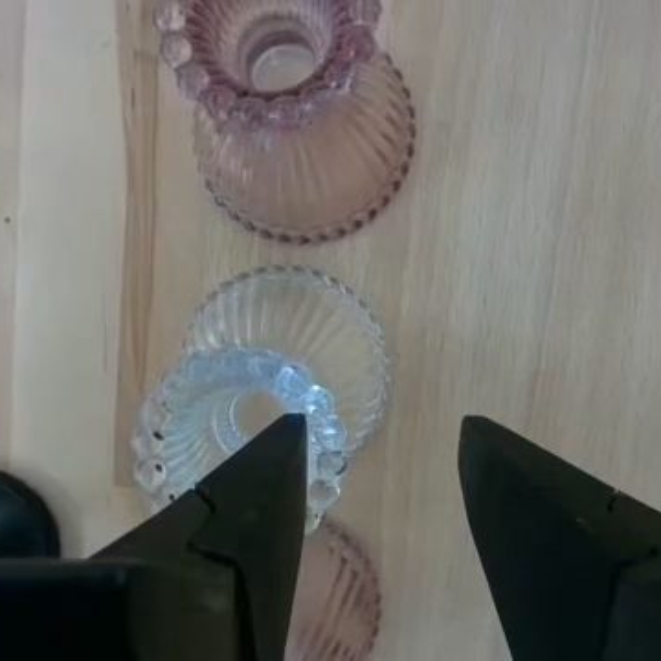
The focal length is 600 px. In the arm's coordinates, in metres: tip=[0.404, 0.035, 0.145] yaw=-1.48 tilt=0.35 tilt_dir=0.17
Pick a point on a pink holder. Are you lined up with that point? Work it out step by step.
Pink holder: pixel (289, 112)
Spot straight below the gripper: (372, 394)
Error right in the image ≈ -0.018 m
Error up in the image ≈ 0.058 m
Image right, in the arm's axes = (cos(yaw), sin(yaw)) = (cos(-1.48), sin(-1.48)) = (0.091, -0.996)
Image up, in the arm's axes = (-sin(yaw), cos(yaw)) = (0.996, 0.091)
Move = error right × image right + error up × image up = -0.018 × (0.091, -0.996) + 0.058 × (0.996, 0.091) = (0.056, 0.023) m
Goal = tip + move = (0.404, 0.035) + (0.056, 0.023) = (0.460, 0.058) m
Length of the move = √(0.056² + 0.023²) = 0.061 m
Lined up (within 0.02 m)? 0.061 ≥ 0.02, so no
